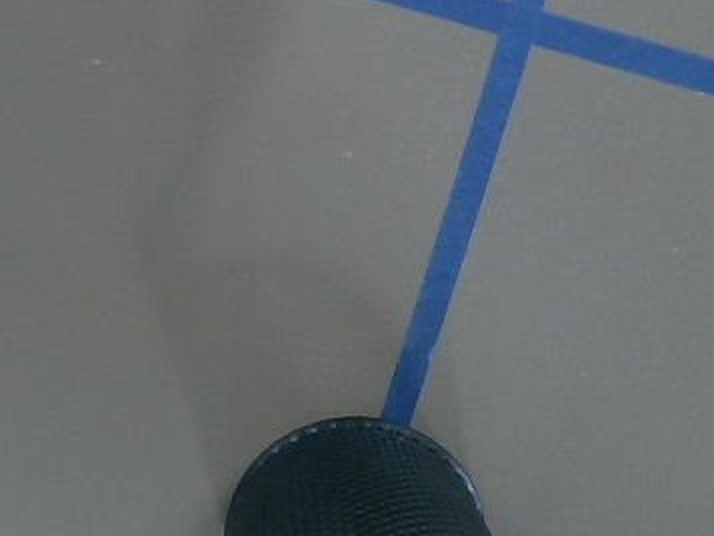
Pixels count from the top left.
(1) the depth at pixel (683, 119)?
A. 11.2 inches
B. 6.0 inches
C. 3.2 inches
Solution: A. 11.2 inches
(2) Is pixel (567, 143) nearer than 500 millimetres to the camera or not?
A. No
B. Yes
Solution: B. Yes
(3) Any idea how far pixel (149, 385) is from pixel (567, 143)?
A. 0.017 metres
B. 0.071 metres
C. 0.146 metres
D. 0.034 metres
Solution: C. 0.146 metres
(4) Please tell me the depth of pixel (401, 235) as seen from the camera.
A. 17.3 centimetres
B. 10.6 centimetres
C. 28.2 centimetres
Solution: C. 28.2 centimetres
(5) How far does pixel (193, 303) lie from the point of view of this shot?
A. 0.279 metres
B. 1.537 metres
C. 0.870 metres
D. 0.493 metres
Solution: A. 0.279 metres
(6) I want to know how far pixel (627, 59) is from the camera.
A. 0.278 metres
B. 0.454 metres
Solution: A. 0.278 metres
